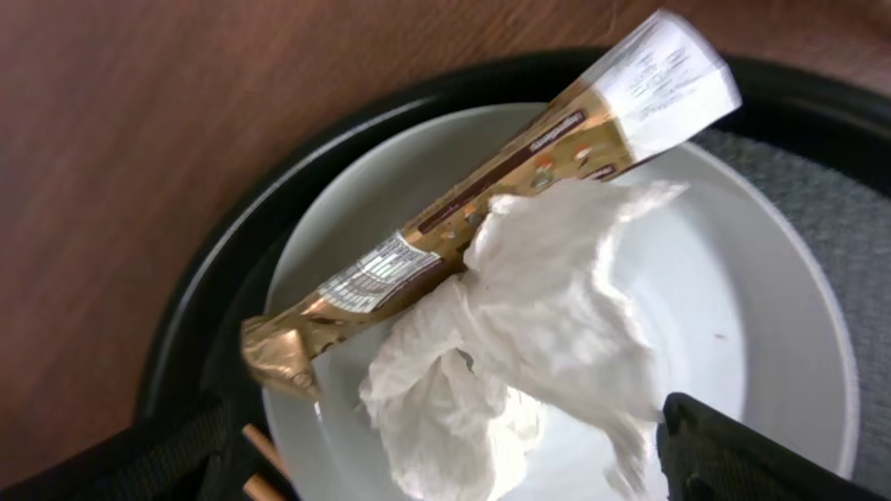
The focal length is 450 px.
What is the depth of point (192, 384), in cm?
20.0
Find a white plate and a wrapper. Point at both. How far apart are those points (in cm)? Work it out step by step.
White plate: at (719, 273), depth ≈ 14.2 cm
Wrapper: at (657, 89), depth ≈ 9.8 cm
Gap across the image ≈ 5.9 cm
Depth gap = 14.2 − 9.8 = 4.4 cm
Total distance = √(gap across the image² + depth gap²) = √(5.9² + 4.4²) = 7.4 cm
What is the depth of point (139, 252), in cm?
21.1
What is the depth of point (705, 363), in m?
0.15
